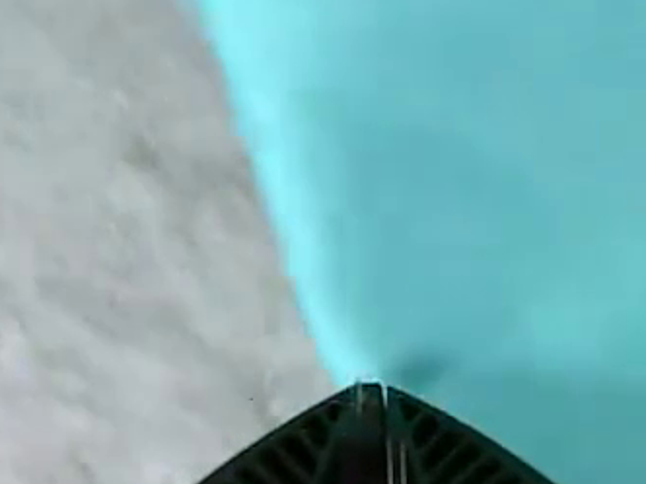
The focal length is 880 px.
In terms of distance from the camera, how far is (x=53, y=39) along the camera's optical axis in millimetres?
139

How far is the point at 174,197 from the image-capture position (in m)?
0.14

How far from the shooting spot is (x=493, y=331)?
0.493 ft

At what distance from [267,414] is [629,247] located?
7.0 cm

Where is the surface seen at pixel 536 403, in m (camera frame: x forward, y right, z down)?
(0.152, 0.037, 0.028)

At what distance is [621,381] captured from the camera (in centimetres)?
15.1

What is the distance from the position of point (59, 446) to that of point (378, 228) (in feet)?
0.23

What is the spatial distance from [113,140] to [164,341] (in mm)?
35

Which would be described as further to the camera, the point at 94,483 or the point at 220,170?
the point at 94,483

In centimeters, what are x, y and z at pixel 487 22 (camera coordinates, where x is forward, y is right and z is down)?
(14.5, 2.7, -3.6)

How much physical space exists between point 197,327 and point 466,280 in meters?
0.05

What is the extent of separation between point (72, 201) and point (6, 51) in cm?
2.4

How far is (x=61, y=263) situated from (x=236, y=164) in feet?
0.11

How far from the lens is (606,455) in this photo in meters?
0.15

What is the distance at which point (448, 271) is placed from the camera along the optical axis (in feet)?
0.49

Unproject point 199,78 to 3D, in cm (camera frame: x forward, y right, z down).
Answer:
(13.9, -1.9, -2.5)

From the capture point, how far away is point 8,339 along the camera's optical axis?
0.513ft

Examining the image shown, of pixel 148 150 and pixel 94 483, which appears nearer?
pixel 148 150

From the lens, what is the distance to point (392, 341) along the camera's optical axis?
5.90 inches

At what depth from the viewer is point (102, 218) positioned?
0.14 metres
